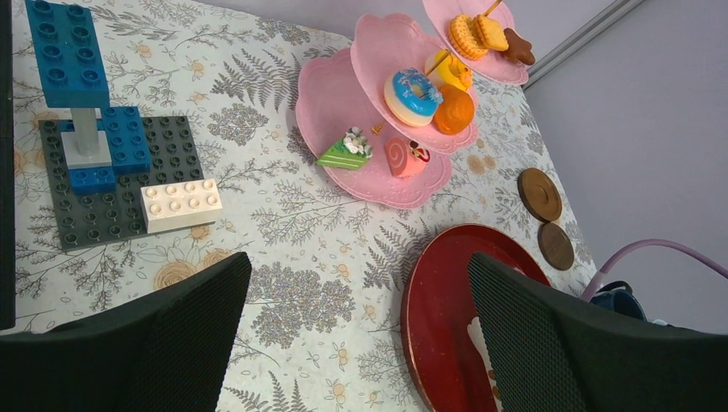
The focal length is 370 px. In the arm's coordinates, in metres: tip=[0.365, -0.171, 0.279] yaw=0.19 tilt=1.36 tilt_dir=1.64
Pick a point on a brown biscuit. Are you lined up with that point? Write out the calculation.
Brown biscuit: at (519, 53)
Going straight down, the gripper lands at: (229, 334)
Gap right in the picture ≈ 0.207 m
Gap up in the picture ≈ 0.267 m
Picture right, in the arm's axes = (cos(yaw), sin(yaw)) = (cos(0.19), sin(0.19)) = (0.982, 0.189)
Picture up, in the arm's axes = (-sin(yaw), cos(yaw)) = (-0.189, 0.982)
Move = gap right × picture right + gap up × picture up = 0.207 × (0.982, 0.189) + 0.267 × (-0.189, 0.982) = (0.153, 0.301) m
New position = tip + move = (0.365, -0.171) + (0.153, 0.301) = (0.518, 0.130) m
Distance to move = √(0.153² + 0.301²) = 0.338 m
Lined up (within 0.02 m)? 0.338 ≥ 0.02, so no
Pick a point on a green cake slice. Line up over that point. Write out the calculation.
Green cake slice: at (347, 154)
Going straight down, the gripper lands at: (229, 334)
Gap right in the picture ≈ 0.099 m
Gap up in the picture ≈ 0.214 m
Picture right, in the arm's axes = (cos(yaw), sin(yaw)) = (cos(0.19), sin(0.19)) = (0.982, 0.189)
Picture up, in the arm's axes = (-sin(yaw), cos(yaw)) = (-0.189, 0.982)
Move = gap right × picture right + gap up × picture up = 0.099 × (0.982, 0.189) + 0.214 × (-0.189, 0.982) = (0.057, 0.229) m
New position = tip + move = (0.365, -0.171) + (0.057, 0.229) = (0.422, 0.058) m
Distance to move = √(0.057² + 0.229²) = 0.236 m
Lined up to begin with (within 0.02 m)? 0.236 ≥ 0.02, so no
